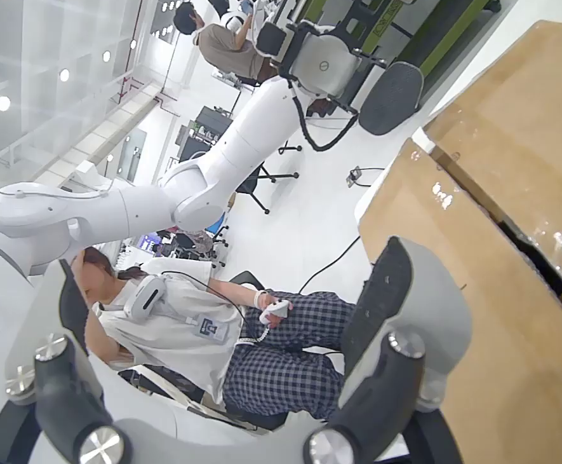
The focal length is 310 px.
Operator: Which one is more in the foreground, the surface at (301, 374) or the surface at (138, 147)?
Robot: surface at (301, 374)
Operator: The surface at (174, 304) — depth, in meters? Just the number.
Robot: 0.945
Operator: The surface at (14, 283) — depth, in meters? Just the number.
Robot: 0.283
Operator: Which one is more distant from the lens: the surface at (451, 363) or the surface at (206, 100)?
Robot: surface at (206, 100)
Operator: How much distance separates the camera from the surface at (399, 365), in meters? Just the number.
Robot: 0.072
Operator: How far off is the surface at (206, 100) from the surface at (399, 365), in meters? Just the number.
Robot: 5.669
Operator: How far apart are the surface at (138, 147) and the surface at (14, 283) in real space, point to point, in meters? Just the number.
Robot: 5.296
